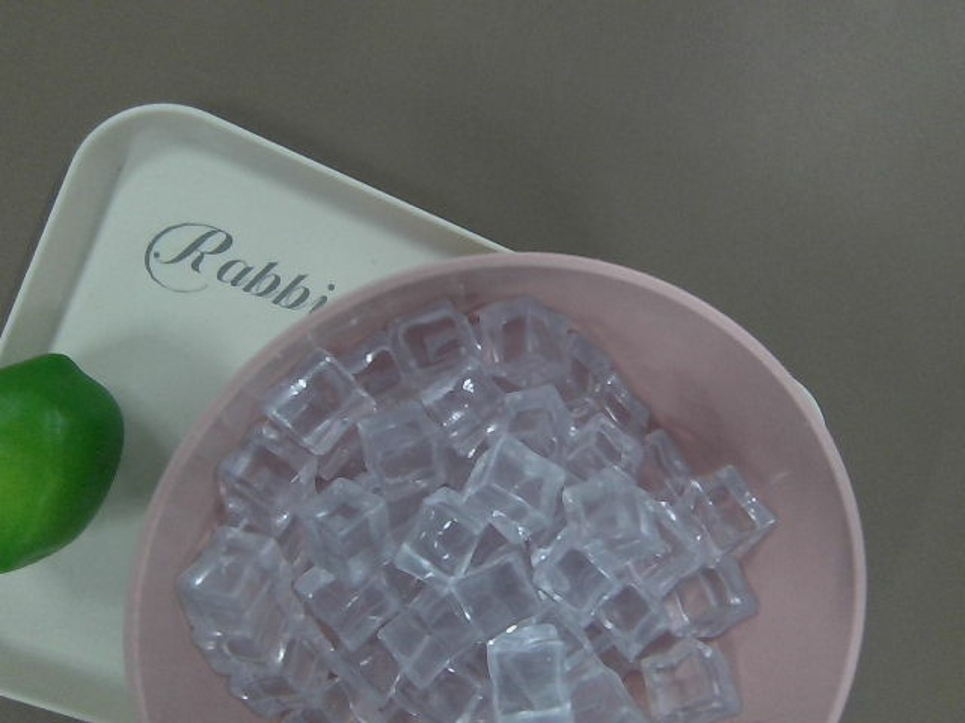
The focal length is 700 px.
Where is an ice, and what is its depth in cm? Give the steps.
Location: (688, 681)
Endpoints: (647, 693), (729, 672)
Apparent size = √((729 - 647)² + (693 - 672)²) = 85 px
True size ≈ 2.8 cm
Distance = focal length · true size / apparent size = 700 · 2.8 / 85 = 23.1 cm
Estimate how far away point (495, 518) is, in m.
0.22
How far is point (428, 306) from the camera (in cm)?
20.8
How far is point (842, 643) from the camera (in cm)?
20.4
